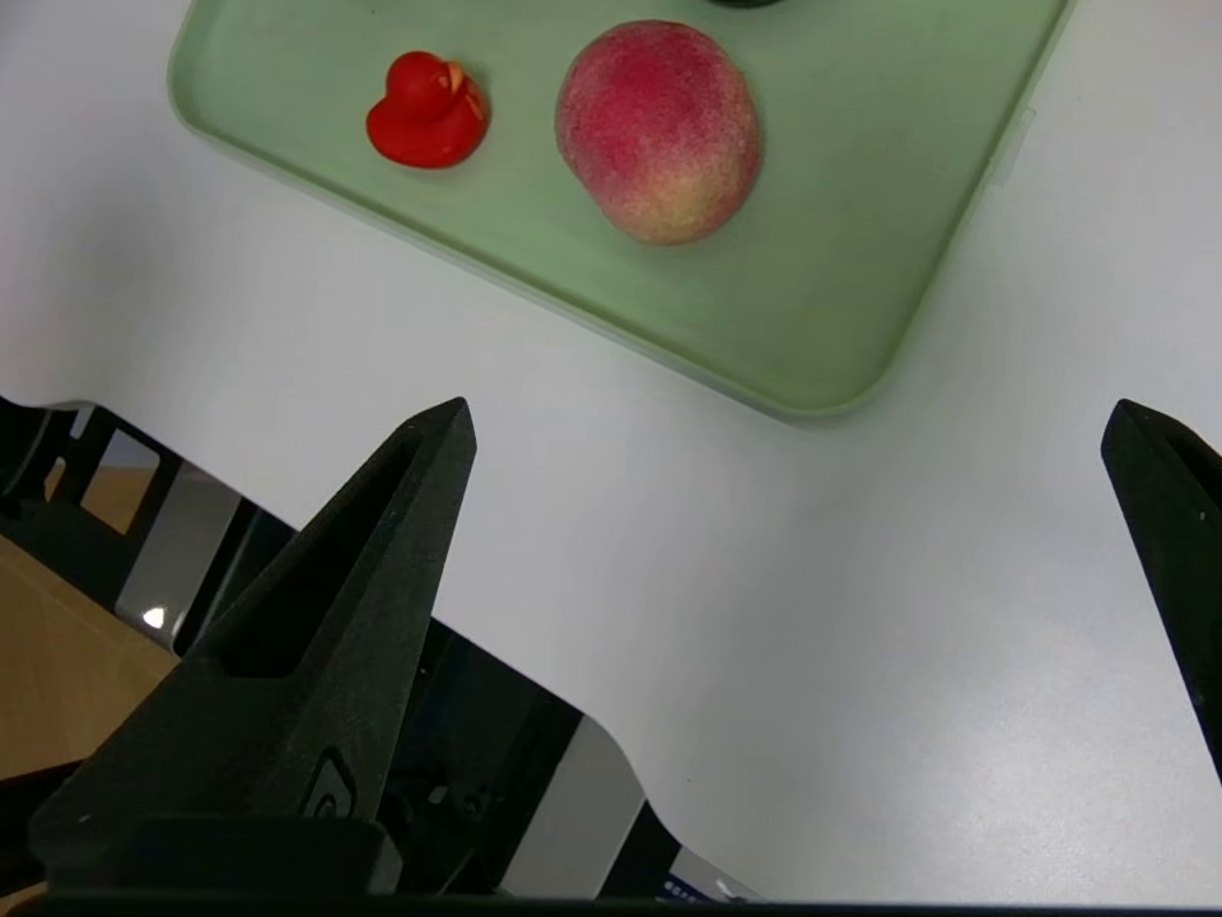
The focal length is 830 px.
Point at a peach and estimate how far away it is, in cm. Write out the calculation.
Position in the image: (653, 112)
Edges: (585, 187), (739, 71)
Size in the image = √((739 - 585)² + (187 - 71)²) = 193 px
Physical size ≈ 6.7 cm
Distance = focal length × physical size / size in the image = 830 × 6.7 / 193 = 28.8 cm
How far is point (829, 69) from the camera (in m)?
0.323
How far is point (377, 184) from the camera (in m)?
0.374
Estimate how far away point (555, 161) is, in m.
0.352
